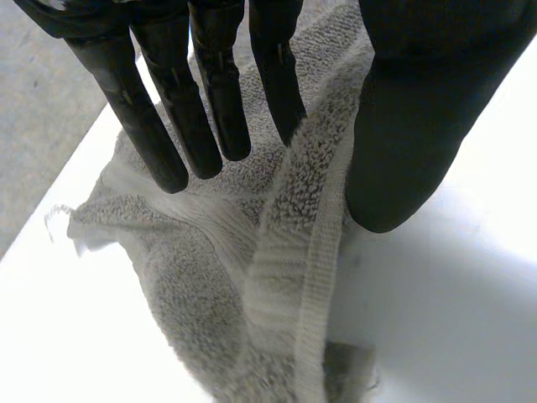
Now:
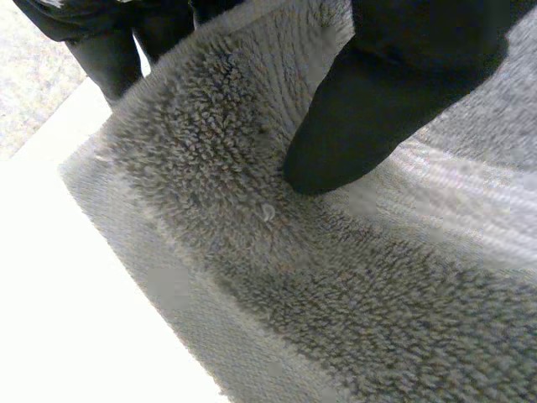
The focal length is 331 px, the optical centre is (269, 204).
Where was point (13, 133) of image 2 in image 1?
[35, 187]
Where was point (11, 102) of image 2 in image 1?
[30, 163]
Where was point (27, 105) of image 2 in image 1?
[42, 163]
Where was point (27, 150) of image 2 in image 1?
[47, 200]
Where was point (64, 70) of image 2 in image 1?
[67, 130]
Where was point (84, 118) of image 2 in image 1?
[87, 166]
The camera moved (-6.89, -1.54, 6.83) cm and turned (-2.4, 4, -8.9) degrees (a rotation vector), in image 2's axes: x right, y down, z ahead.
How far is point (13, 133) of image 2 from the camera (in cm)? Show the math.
Match in image 1: (35, 187)
Lens distortion: small
Without the rotation = (35, 187) rotated by (2.4, -4, 8.9) degrees = (4, 132)
Shift in x = 4 − 13 = -9 px, too small to triangulate
Depth ≈ 46.2 cm
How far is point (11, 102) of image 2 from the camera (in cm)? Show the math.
Match in image 1: (30, 163)
Lens distortion: small
Without the rotation = (30, 163) rotated by (2.4, -4, 8.9) degrees = (2, 105)
Shift in x = 2 − 11 = -9 px, too small to triangulate
Depth ≈ 44.8 cm
